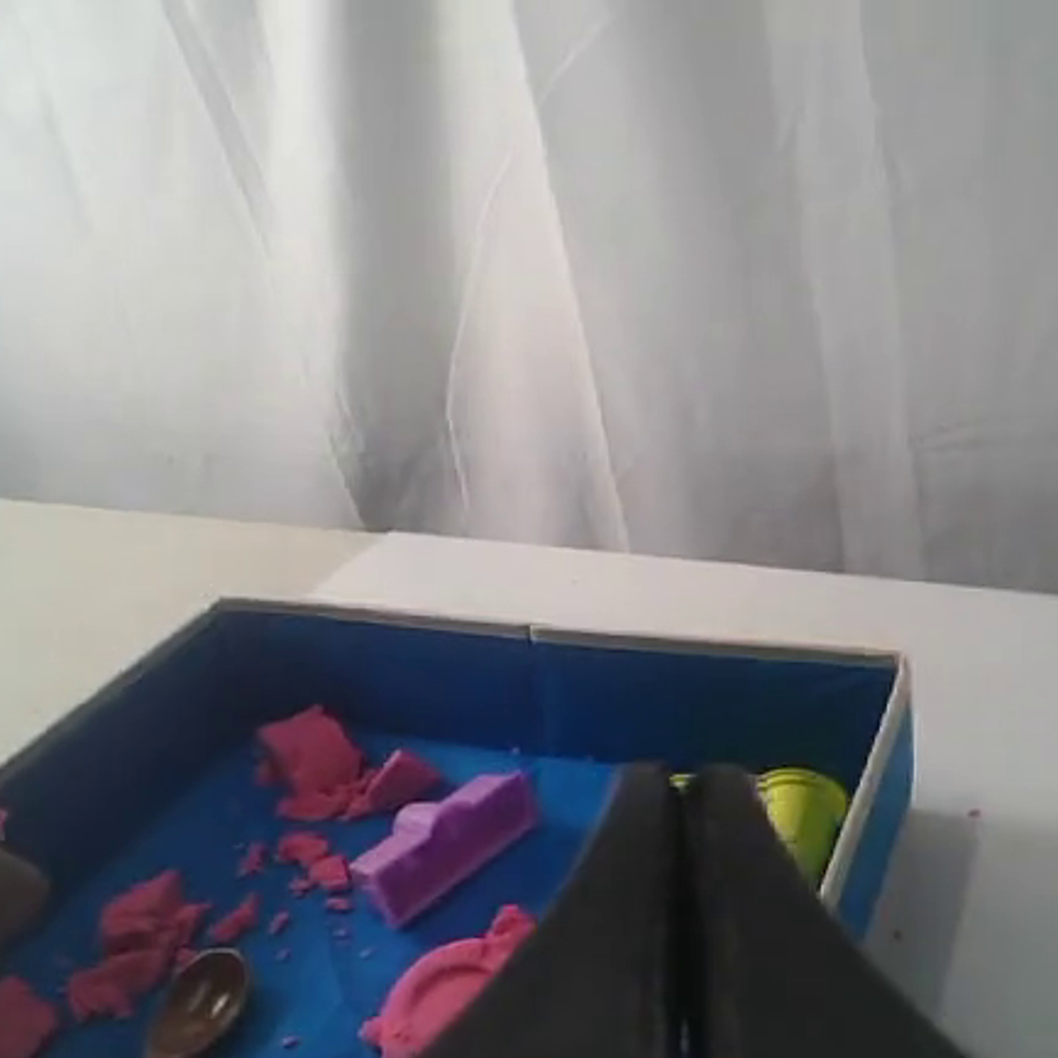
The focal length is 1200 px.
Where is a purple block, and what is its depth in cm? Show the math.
Location: (445, 846)
Endpoints: (369, 894), (526, 774)
Apparent span = √((526 - 369)² + (894 - 774)²) = 198 px
True span ≈ 9.9 cm
Depth = focal length × true span / apparent span = 1200 × 9.9 / 198 = 60.0 cm
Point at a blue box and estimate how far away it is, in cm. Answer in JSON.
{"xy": [719, 673], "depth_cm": 62.8}
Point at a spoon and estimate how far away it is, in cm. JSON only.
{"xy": [189, 1022], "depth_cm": 52.1}
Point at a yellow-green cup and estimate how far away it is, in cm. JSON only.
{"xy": [805, 809], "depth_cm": 56.9}
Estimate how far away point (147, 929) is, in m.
0.579
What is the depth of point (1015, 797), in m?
0.636
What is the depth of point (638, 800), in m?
0.107
